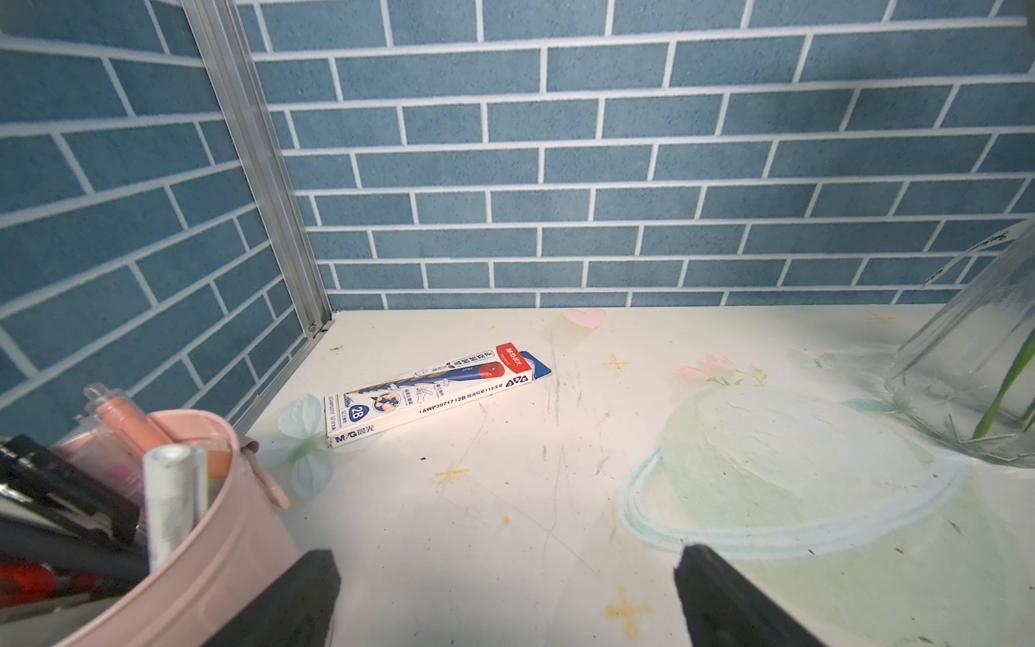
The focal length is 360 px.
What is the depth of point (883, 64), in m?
0.346
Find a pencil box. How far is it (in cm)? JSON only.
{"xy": [361, 412], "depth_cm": 30.4}
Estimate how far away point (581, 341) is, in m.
0.399
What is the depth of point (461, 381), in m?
0.335
